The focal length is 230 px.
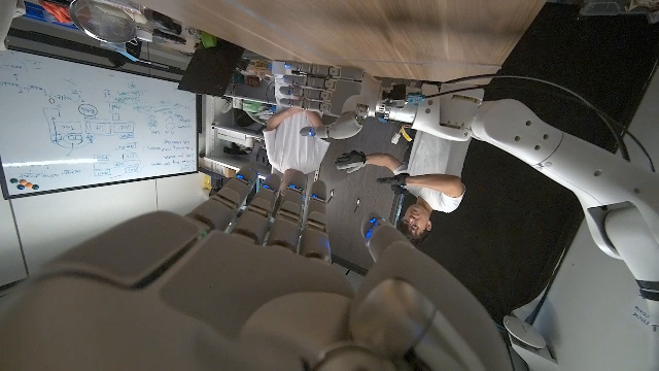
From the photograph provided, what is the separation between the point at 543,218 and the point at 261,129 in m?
2.328

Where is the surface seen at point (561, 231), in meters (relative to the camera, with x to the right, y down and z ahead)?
(1.514, 0.238, 1.461)

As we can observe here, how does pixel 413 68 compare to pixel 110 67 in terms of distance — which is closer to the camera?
pixel 413 68

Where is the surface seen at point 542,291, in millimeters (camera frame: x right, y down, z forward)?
(1486, 632, 1563)

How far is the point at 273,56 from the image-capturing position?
78.5 centimetres

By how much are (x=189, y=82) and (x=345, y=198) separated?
1.671 metres

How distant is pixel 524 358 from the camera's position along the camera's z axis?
1369mm

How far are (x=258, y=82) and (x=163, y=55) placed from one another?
0.781 meters

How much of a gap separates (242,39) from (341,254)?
206.6cm

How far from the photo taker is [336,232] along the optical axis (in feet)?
7.853

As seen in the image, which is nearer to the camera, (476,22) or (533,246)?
(476,22)

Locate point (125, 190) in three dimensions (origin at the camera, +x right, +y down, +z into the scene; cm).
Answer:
(-171.3, -0.8, 195.7)

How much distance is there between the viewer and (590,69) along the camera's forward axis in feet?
3.779

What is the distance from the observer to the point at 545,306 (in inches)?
59.33

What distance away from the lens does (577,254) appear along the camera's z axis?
1346 mm

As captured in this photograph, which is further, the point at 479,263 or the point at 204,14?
the point at 479,263

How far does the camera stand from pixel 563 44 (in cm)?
117.9

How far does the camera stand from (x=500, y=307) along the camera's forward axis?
1.726 m

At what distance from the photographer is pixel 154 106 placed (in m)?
1.817

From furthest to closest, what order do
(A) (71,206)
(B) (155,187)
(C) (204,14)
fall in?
1. (B) (155,187)
2. (A) (71,206)
3. (C) (204,14)

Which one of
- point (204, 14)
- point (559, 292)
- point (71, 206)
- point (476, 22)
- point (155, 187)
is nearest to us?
point (476, 22)

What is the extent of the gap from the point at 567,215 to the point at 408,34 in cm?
175.1

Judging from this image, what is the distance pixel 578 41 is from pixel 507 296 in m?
1.511
